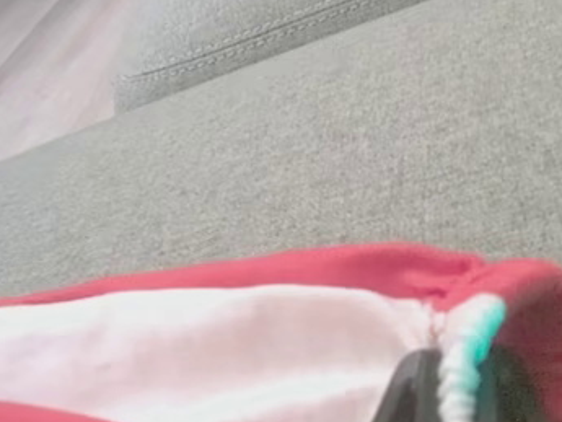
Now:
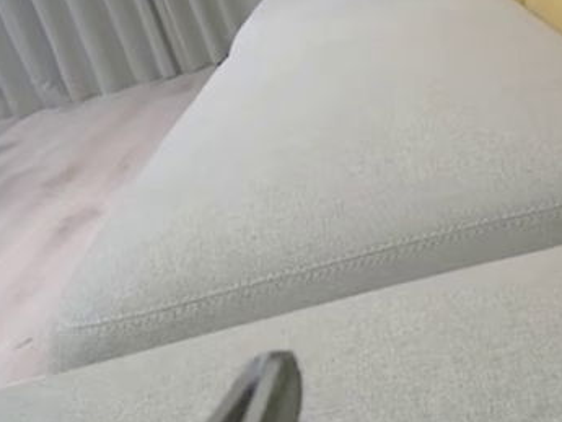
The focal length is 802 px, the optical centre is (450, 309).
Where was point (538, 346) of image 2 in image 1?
out of view
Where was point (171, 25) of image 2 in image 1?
out of view
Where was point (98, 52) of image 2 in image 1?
out of view
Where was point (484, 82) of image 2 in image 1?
out of view
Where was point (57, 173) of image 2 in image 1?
out of view
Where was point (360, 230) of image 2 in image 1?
out of view
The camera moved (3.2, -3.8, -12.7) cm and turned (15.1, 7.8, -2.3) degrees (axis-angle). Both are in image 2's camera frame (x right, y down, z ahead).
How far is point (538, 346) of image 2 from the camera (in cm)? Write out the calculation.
In image 1: out of view, so can't triangulate
Estimated depth ~ 34.0 cm
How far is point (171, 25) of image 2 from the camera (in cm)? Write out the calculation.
In image 1: out of view, so can't triangulate
Estimated depth ~ 351.1 cm
